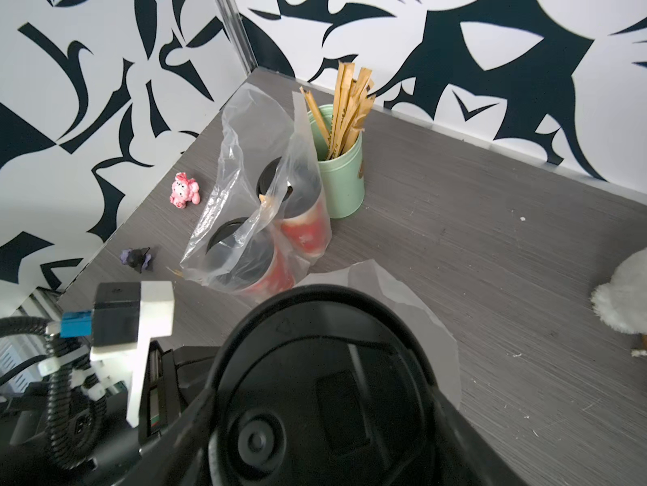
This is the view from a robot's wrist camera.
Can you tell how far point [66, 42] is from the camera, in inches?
Close to 18.6 in.

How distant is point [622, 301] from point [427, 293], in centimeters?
Estimated: 24.0 cm.

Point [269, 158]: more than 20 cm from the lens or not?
Yep

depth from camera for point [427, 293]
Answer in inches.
Around 17.5 in.

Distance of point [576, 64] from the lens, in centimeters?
That's 38.8 cm.

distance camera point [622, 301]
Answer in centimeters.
36.0 cm or so.

